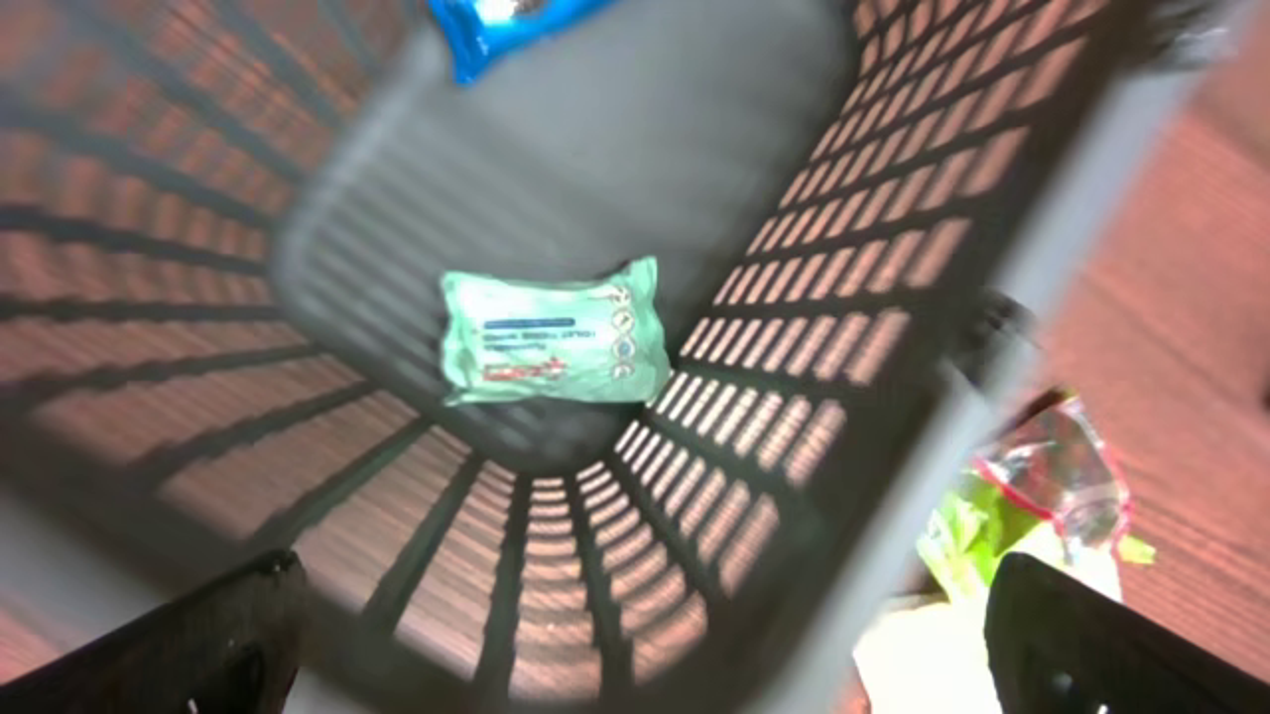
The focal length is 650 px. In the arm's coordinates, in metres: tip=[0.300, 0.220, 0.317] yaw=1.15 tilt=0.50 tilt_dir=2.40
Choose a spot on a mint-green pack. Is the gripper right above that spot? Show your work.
Mint-green pack: at (562, 340)
Spot straight below the gripper: (554, 425)
Error right in the picture ≈ 0.003 m
Error up in the picture ≈ 0.050 m
Picture right, in the arm's axes = (cos(yaw), sin(yaw)) = (cos(1.15), sin(1.15)) = (0.408, 0.913)
Picture up, in the arm's axes = (-sin(yaw), cos(yaw)) = (-0.913, 0.408)
Move = error right × picture right + error up × picture up = 0.003 × (0.408, 0.913) + 0.050 × (-0.913, 0.408) = (-0.044, 0.023) m
Target = tip + move = (0.300, 0.220) + (-0.044, 0.023) = (0.256, 0.243) m
Length of the move = √((-0.044)² + 0.023²) = 0.050 m
Lined up (within 0.02 m)? 0.050 ≥ 0.02, so no
